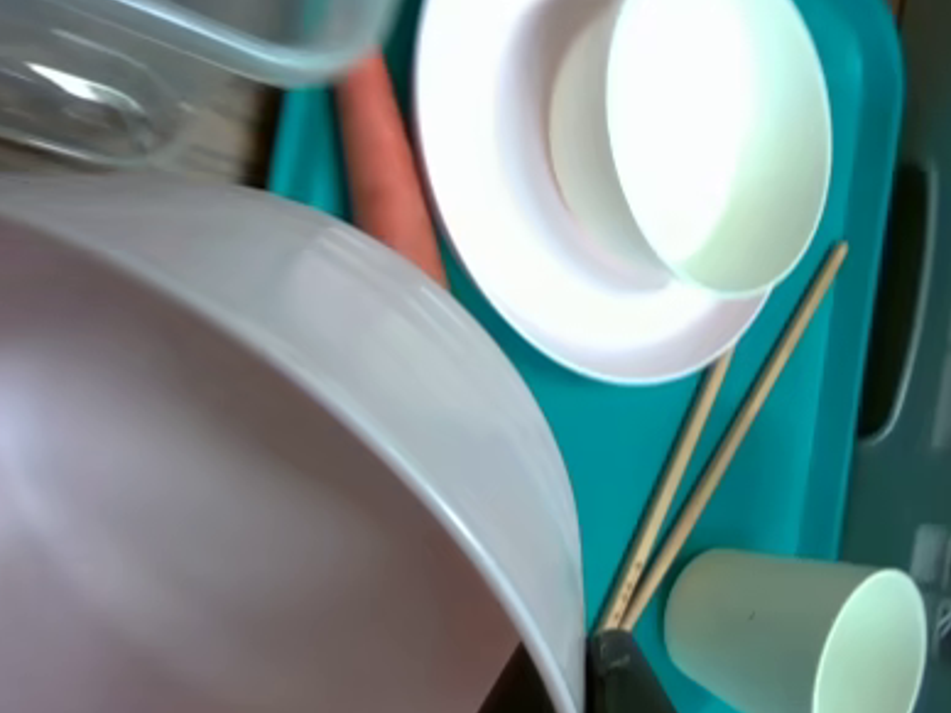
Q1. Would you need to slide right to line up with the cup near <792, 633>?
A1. Yes.

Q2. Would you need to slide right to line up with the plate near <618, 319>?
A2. Yes.

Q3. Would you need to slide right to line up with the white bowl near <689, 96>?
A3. Yes.

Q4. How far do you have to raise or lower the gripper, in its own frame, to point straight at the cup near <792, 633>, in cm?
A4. 13.4 centimeters down.

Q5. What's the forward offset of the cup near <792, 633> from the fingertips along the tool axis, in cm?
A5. 14.4 centimeters.

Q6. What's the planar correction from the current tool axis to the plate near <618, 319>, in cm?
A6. 1.5 centimeters right, 4.3 centimeters down.

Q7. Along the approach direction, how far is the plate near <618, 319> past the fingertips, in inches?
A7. 8.5 inches.

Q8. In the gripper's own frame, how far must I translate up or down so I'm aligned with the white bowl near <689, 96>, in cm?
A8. 3.3 centimeters up.

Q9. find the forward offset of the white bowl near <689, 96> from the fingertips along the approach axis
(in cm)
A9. 27.0 centimeters.

